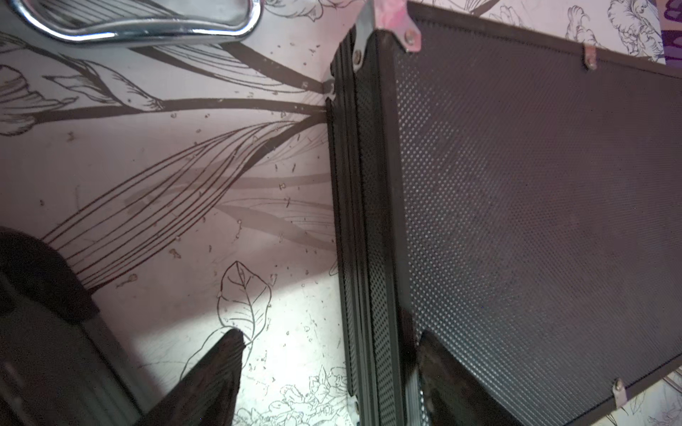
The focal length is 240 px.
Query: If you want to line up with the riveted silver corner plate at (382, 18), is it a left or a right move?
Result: My answer: right.
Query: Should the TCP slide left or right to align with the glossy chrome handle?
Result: The answer is left.
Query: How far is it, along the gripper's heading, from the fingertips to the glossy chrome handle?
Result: About 8.3 centimetres.
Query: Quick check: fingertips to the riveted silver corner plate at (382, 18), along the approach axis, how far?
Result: About 5.4 centimetres along the axis.
